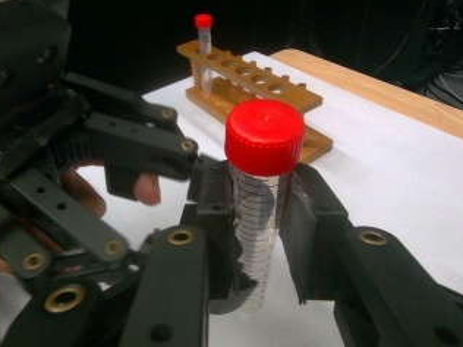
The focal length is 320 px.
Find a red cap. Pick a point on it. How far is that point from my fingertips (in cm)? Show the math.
Where the fingertips would meet: pixel (251, 189), depth: about 11.2 cm
Red cap: pixel (264, 129), depth: about 6.8 cm
Forward = object depth - fingertip depth = 6.8 - 11.2 = -4.4 cm
Right of the fingertips: about -0.1 cm
Down from the fingertips: about -1.5 cm
Distance = sqrt(forward^2 + right^2 + down^2) = sqrt((-4.4)^2 + (-0.1)^2 + (-1.5)^2) = 4.6 cm
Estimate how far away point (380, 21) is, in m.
1.338
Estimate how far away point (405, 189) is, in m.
0.329
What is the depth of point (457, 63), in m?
1.751
